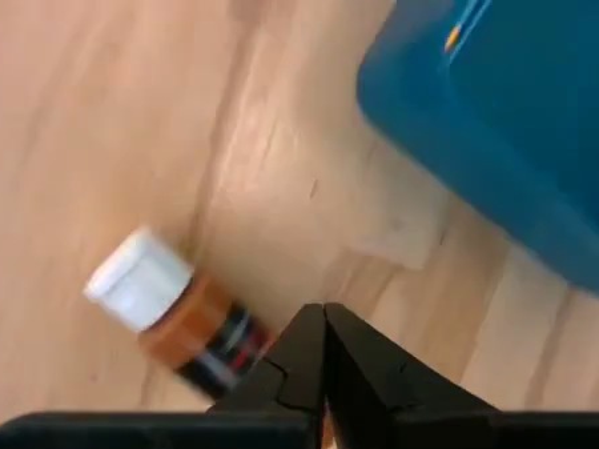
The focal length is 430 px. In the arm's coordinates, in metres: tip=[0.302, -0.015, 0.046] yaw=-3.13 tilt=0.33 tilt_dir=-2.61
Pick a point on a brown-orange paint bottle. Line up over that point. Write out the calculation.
Brown-orange paint bottle: at (175, 309)
Where the gripper would land: (265, 266)
Offset right in the image ≈ -0.035 m
Offset up in the image ≈ -0.007 m
Image right, in the arm's axes = (cos(yaw), sin(yaw)) = (cos(-3.13), sin(-3.13)) = (-1.000, -0.012)
Image up, in the arm's axes = (-sin(yaw), cos(yaw)) = (0.012, -1.000)
Move = offset right * image right + offset up * image up = -0.035 * (-1.000, -0.012) + (-0.007) * (0.012, -1.000) = (0.035, 0.007) m
Target = tip + move = (0.302, -0.015) + (0.035, 0.007) = (0.337, -0.008) m
Length of the move = sqrt(0.035^2 + 0.007^2) = 0.036 m
Lined up before the move (within 0.02 m)? 0.036 >= 0.02, so no
